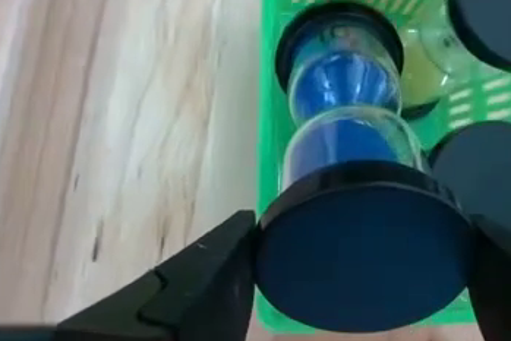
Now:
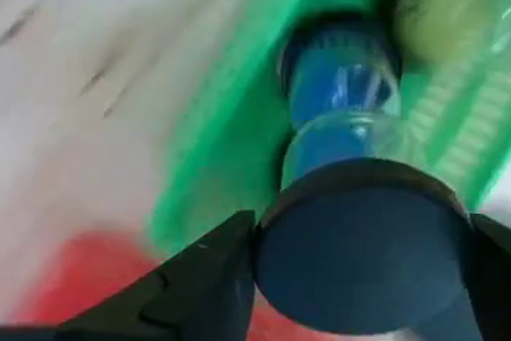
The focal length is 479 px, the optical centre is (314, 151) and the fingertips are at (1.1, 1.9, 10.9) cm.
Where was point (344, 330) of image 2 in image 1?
[352, 329]
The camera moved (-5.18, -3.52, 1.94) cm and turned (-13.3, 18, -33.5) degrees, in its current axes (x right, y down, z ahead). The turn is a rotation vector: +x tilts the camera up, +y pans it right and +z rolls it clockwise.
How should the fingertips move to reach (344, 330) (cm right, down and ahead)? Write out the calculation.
Same point in image 1: (352, 329)
Lens distortion: small
Corrected for the turn = (352, 329) rotated by (13.3, -18, 33.5) degrees = (135, 170)
Shift in x = 135 − 344 = -209 px
Pixels from centre = 135 − 314 = -179 px
Depth = (focal length × move right − pixels from centre × move ahead) ÷ shift = (479 × (-5.18) − (-179) × 1.94) ÷ (-209) = (-2481.22 − (-347.26)) ÷ (-209) = -2133.96 ÷ (-209) = 10.2 cm
Right of the camera = (x − centre x) × depth ÷ focal length = (344 − 314) × 10.2 ÷ 479 = 0.6 cm
Down from the camera = (y − centre y) × depth ÷ focal length = (330 − 151) × 10.2 ÷ 479 = 3.8 cm
From the fingertips = (right, down, depth) − fingertips = (0.6, 3.8, 10.2) − (1.1, 1.9, 10.9) = (-0.5, 1.9, -0.7) cm
If I closed now, would that point be between the fingertips? maybe
